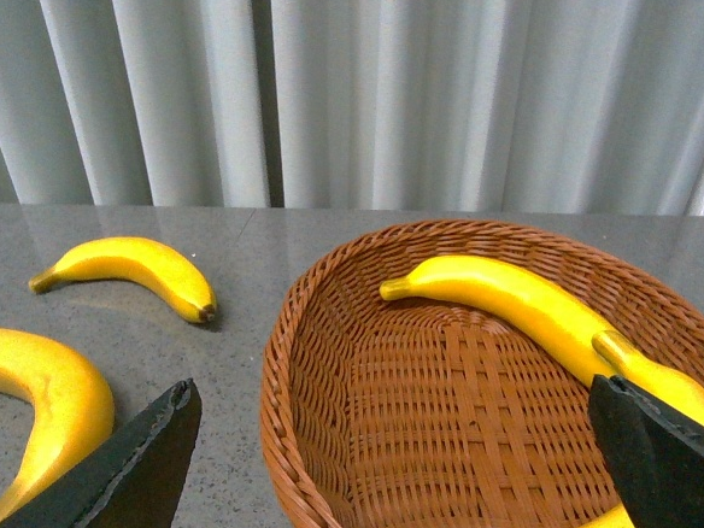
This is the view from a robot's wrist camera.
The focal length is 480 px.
Input: Should someone push the banana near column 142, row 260 rightward, as the camera sees it, to bring it within the gripper's reach?
Output: Yes
Input: If the camera rolled a full turn around its lens axis, which side of the image would the banana be on, left or right?
Output: Left
